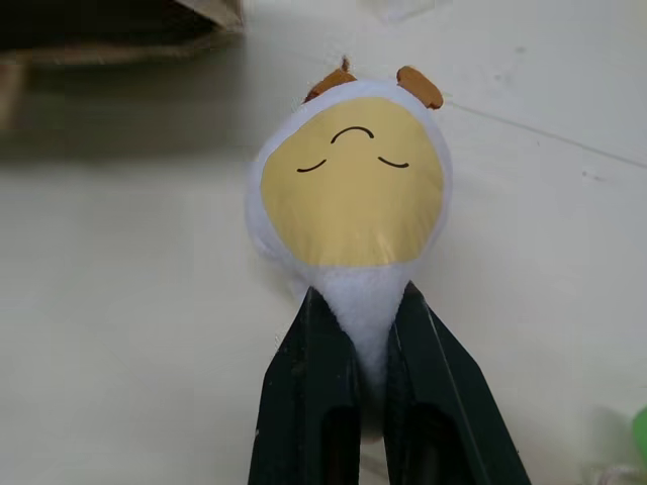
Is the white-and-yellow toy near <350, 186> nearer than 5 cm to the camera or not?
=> No
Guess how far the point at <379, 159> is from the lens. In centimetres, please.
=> About 9.1 cm
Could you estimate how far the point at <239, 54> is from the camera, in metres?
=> About 0.243 m
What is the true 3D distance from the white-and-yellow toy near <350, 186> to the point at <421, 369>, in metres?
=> About 0.041 m
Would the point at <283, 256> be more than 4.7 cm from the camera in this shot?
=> Yes
